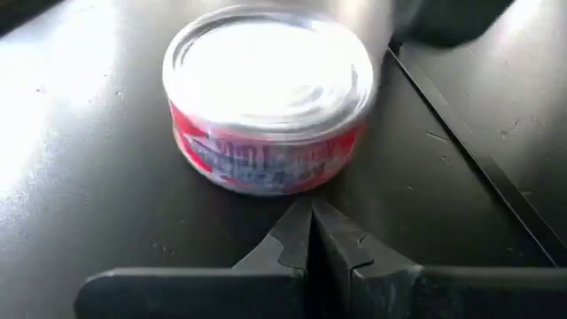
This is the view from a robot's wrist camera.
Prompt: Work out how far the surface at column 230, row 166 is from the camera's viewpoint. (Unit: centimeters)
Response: ~9.4 centimeters.

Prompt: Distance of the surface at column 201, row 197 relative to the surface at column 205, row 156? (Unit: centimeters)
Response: ~2.2 centimeters.

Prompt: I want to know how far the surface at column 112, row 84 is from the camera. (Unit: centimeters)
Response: ~14.4 centimeters.

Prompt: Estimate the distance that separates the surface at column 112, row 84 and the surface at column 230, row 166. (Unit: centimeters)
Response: ~9.5 centimeters.

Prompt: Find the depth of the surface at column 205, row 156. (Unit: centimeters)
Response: ~9.6 centimeters.

